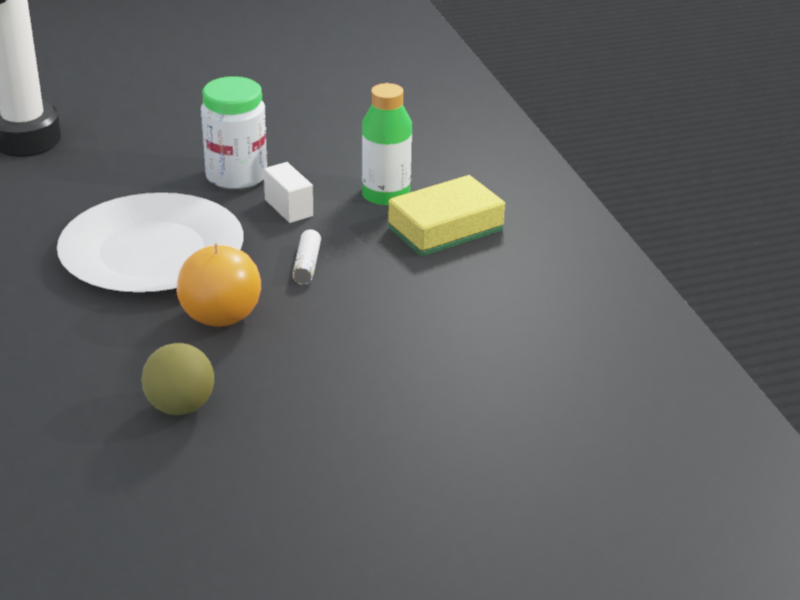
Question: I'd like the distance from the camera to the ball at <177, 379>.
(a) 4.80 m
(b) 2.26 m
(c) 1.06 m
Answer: c

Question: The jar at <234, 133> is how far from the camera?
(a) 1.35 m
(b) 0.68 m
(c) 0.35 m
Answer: a

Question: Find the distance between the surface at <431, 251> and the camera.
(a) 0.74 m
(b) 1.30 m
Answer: b

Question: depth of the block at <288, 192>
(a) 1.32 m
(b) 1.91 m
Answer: a

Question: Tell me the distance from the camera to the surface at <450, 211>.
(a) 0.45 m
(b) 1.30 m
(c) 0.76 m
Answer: b

